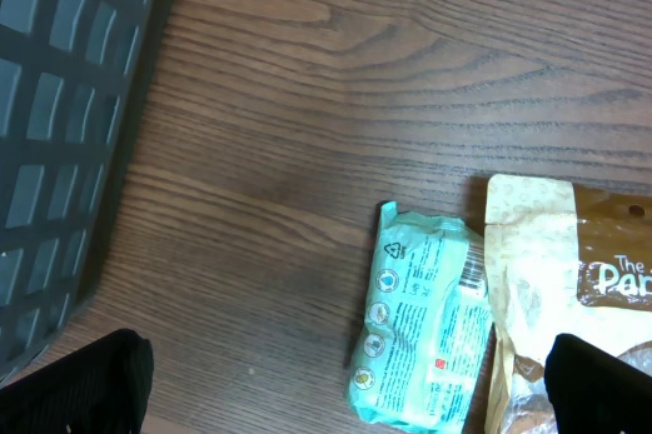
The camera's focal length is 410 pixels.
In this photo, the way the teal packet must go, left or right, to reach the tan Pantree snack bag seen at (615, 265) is right.
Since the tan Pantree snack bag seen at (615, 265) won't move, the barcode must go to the right in the image to meet it.
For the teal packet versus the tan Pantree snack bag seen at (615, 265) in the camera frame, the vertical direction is down.
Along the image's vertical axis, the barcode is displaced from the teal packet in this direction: up.
